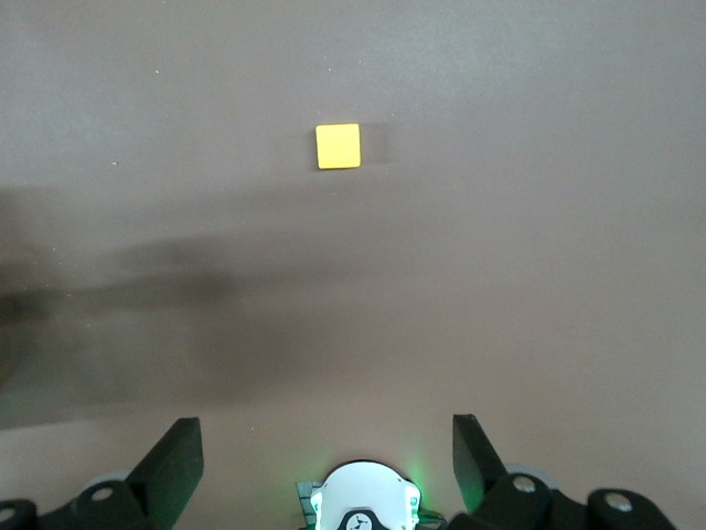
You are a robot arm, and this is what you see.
Prompt: closest to cam between the point at (22,188) and the point at (185,381)?
Response: the point at (22,188)

Prompt: For this image, is the camera closer to the point at (44,71) or not, when compared with the point at (281,375)?
Response: yep

Prompt: How far away does the point at (346,340) sit from the point where this was shot?
Response: 25.1 inches

Prompt: What's the depth of the point at (342,283) in this frame?
Response: 23.9 inches

Prompt: What depth does the camera see the point at (49,497) at?
Response: 30.3 inches

Prompt: Measure how far the point at (281,375) and the point at (346,340) are from each other.
Response: 4.7 inches

